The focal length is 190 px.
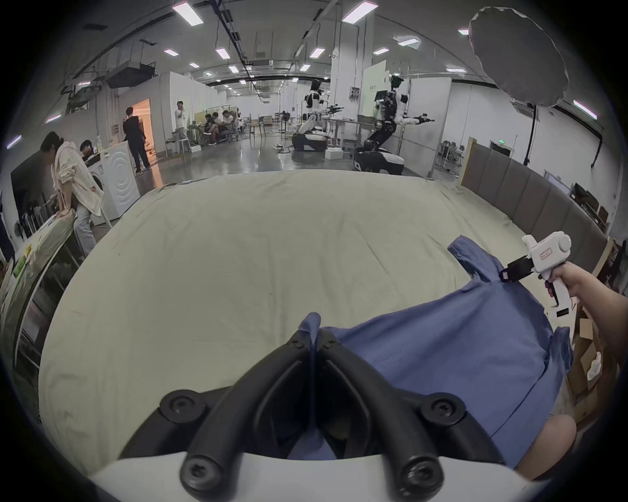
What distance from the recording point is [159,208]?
1.673 ft

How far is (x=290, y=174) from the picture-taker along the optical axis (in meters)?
0.756

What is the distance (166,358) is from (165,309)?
0.087 metres

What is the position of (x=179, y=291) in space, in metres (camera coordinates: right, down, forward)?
(-0.232, 0.069, 0.262)

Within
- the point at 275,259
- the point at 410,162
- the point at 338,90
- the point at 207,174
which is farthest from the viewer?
the point at 338,90

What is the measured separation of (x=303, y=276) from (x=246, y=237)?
16.9 centimetres

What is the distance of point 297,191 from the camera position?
23.90 inches

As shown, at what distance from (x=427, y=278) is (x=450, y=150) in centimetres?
1106.8

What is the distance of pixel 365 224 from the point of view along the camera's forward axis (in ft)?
1.507

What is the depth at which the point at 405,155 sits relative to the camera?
2.881 metres

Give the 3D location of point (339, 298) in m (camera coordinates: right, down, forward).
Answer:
(0.039, 0.072, 0.279)

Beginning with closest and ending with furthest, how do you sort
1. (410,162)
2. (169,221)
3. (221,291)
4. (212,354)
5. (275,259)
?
(212,354) < (221,291) < (275,259) < (169,221) < (410,162)

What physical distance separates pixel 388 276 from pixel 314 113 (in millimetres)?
3885

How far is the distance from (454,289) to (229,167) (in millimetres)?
3200

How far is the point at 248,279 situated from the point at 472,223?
784mm

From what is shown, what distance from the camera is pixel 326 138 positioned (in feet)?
11.288

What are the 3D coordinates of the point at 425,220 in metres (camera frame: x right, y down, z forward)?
(0.345, -0.097, 0.507)

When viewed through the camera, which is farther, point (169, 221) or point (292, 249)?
point (169, 221)

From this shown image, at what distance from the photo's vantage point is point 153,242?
362mm

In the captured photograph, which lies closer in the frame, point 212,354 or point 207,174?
point 212,354

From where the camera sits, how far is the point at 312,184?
67.3cm

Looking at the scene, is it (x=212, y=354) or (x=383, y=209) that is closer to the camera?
(x=212, y=354)

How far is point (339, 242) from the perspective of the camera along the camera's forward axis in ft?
1.279
